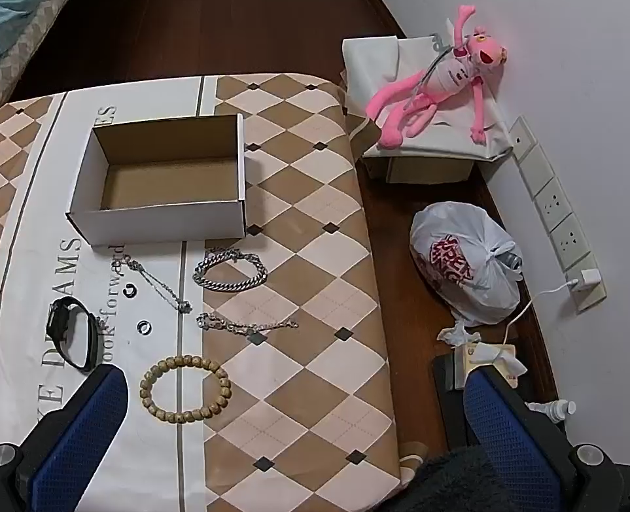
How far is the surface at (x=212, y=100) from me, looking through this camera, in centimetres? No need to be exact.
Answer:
53 centimetres
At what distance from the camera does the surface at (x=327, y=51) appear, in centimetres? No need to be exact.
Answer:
133 centimetres
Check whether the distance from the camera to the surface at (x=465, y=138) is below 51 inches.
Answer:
Yes
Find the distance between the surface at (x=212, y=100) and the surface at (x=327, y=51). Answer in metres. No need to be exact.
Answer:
0.97 metres
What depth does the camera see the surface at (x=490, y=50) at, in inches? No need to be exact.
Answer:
30 inches
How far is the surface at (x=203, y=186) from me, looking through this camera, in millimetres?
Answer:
456 millimetres
